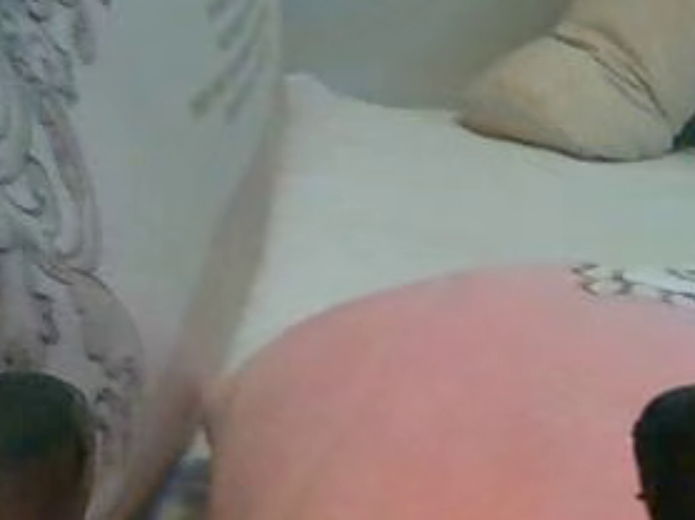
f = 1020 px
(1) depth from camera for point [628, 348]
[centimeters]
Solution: 29.4 centimeters
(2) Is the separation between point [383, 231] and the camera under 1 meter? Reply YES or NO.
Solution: YES
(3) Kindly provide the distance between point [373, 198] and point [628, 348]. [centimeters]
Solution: 60.7 centimeters
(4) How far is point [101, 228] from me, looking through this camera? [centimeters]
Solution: 32.0 centimeters
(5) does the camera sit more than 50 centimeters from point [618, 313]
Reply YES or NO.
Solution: NO
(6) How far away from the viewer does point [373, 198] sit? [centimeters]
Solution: 89.4 centimeters
